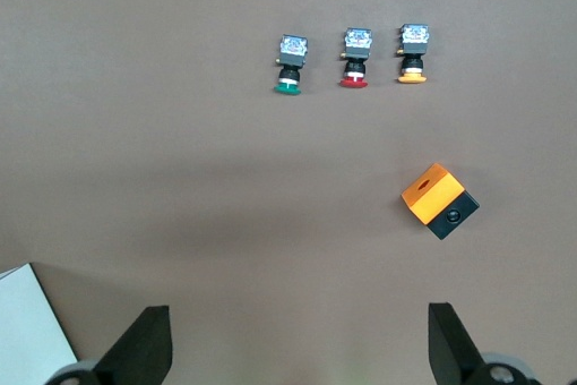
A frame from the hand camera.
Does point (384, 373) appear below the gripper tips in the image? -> Yes
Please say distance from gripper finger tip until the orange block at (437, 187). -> Approximately 17.6 in
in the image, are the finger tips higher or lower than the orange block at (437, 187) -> Lower
